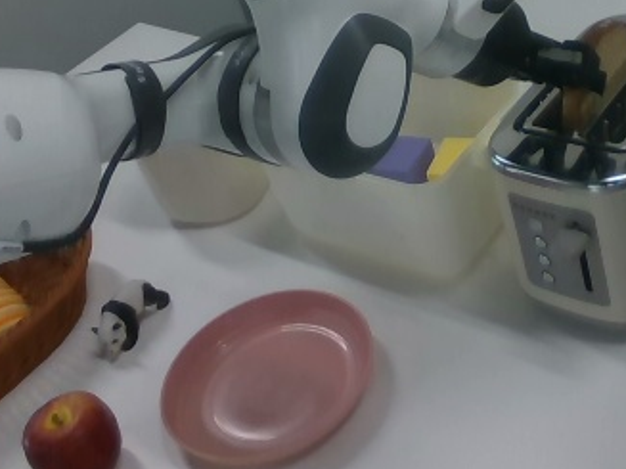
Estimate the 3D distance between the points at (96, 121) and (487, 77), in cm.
33.4
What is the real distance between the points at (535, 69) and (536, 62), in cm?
2.5
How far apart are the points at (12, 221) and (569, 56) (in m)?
0.46
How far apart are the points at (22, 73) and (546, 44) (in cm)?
41.9
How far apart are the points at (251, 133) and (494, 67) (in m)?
0.20
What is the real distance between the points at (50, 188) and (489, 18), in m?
0.35
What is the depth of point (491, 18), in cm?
84.5
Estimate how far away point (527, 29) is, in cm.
90.1
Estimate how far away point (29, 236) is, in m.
0.62
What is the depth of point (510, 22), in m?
0.89
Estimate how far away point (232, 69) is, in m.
0.81
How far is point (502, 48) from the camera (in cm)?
88.2
